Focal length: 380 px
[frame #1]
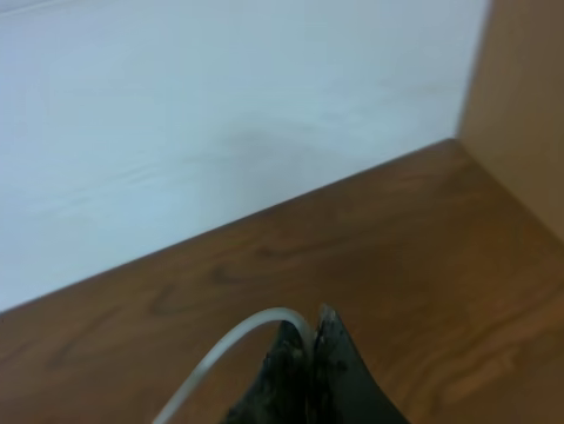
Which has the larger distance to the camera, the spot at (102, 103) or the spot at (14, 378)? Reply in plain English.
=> Probably the spot at (14, 378).
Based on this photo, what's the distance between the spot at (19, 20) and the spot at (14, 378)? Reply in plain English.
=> approx 42.2 cm
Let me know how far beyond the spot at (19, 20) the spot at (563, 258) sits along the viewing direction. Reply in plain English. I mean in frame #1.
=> 17.9 cm.
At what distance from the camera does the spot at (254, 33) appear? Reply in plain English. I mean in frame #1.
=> The spot at (254, 33) sits about 40.5 cm away.
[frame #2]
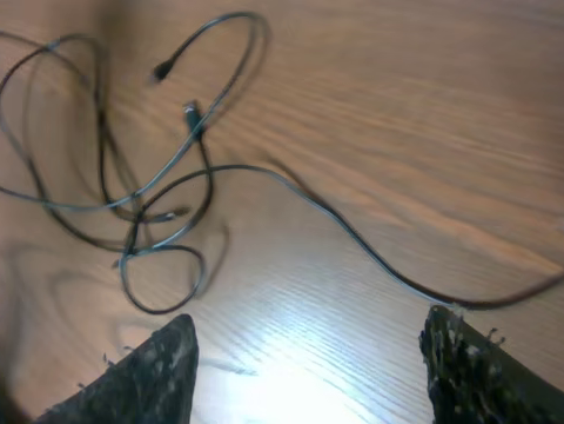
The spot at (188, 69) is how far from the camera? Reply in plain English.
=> That's 44.2 cm.
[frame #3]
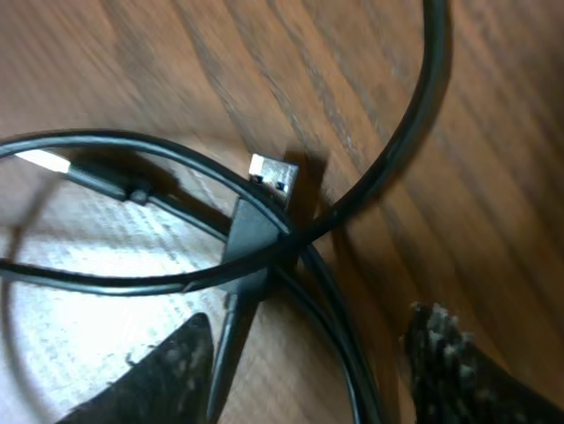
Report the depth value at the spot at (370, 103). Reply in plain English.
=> I'd say 11.3 cm.
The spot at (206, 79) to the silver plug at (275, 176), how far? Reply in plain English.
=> 3.8 cm or so.
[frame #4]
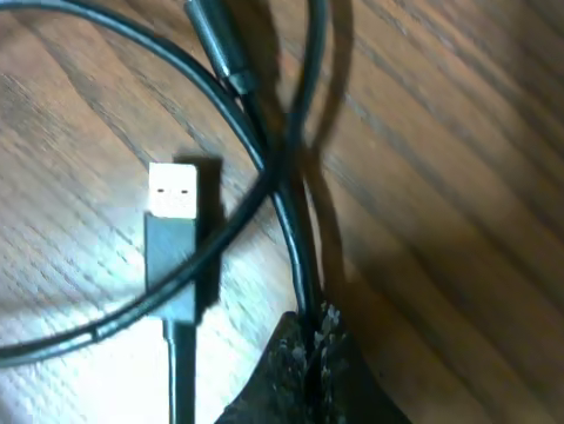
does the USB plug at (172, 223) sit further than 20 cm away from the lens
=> nope
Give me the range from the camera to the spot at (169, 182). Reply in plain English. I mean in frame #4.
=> 9.9 cm, roughly.
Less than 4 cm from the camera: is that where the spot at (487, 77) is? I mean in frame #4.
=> nope
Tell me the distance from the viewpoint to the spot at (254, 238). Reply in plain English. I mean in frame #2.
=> Approximately 38.1 cm.
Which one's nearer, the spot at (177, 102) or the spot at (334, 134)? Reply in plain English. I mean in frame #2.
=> The spot at (334, 134) is closest.
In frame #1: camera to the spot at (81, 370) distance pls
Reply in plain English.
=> That's 49.0 cm.
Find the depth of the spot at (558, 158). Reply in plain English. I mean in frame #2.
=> It's 28.5 cm away.
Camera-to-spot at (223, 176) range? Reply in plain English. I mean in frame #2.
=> Depth: 40.5 cm.
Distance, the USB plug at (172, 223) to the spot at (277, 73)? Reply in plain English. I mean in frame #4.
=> Just about 4.7 cm.
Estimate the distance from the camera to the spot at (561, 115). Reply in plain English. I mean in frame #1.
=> 44.9 cm from the camera.
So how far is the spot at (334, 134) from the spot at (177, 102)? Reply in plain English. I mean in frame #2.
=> Around 19.4 cm.
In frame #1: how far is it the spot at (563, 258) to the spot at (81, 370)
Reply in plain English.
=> ~65.2 cm
